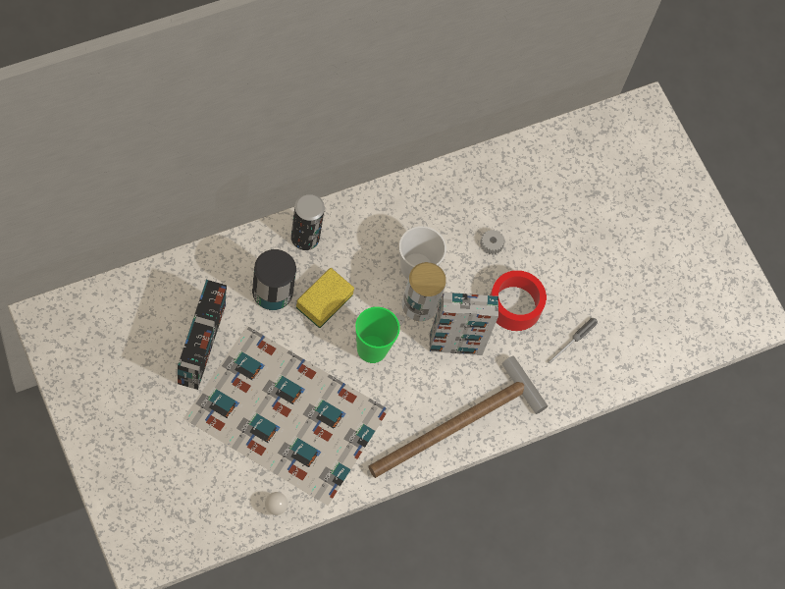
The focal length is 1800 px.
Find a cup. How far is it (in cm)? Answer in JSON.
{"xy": [376, 333], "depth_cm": 323.5}
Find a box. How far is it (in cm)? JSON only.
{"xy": [201, 335], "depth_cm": 311.2}
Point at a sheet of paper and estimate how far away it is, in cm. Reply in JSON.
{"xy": [287, 415], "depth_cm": 317.0}
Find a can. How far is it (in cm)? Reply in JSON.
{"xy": [307, 222], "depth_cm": 319.1}
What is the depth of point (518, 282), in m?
3.298
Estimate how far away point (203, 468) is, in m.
3.115
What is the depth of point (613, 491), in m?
3.872
